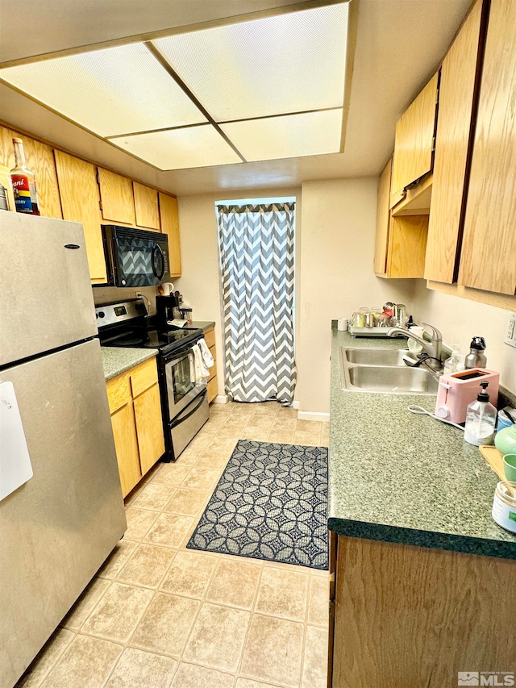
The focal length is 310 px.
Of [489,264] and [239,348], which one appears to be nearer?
[489,264]

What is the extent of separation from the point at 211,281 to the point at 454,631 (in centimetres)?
308

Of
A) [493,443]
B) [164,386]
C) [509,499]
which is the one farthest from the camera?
[164,386]

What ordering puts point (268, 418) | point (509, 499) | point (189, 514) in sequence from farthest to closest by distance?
point (268, 418) → point (189, 514) → point (509, 499)

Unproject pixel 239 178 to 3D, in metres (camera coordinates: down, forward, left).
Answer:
(-1.37, 2.60, 0.15)

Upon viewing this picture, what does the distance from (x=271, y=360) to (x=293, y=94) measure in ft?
7.92

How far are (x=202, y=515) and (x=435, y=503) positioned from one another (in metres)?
1.59

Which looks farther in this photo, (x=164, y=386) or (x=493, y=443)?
(x=164, y=386)

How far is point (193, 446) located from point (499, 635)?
91.4 inches

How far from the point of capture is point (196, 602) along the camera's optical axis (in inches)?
56.8

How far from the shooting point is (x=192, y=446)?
2.74 m

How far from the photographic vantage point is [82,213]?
199 centimetres

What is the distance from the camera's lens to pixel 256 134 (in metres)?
1.68

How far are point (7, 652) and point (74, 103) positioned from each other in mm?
2104

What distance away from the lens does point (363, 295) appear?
2.86m

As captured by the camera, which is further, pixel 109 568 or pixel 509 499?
pixel 109 568

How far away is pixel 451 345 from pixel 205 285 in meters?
2.41

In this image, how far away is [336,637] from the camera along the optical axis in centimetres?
80

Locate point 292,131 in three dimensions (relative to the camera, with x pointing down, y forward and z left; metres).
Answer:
(-1.12, 1.66, -0.18)

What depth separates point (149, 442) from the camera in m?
2.24

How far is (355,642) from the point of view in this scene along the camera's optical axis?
79 cm

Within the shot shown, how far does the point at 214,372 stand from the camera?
3.45 metres

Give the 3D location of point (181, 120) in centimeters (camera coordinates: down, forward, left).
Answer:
(-107, 150, 37)
